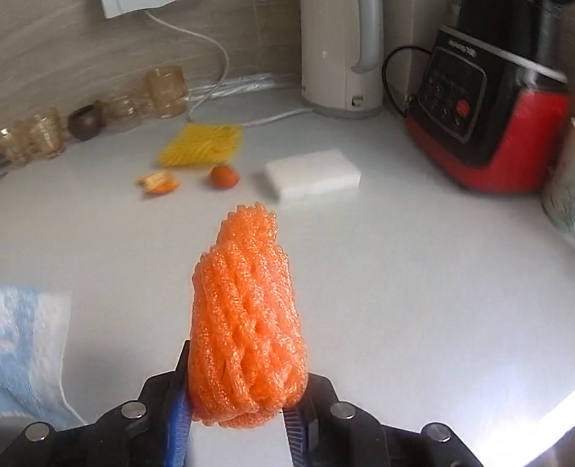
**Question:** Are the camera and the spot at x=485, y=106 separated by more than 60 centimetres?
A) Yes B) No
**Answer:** B

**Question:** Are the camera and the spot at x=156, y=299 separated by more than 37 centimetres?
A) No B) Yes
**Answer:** A

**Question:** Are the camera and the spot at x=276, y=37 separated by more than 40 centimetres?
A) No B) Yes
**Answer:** B

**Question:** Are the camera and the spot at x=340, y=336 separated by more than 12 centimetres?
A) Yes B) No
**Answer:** A

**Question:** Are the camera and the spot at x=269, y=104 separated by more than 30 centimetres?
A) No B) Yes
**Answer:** B

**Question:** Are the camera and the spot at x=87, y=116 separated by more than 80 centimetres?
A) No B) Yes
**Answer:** A

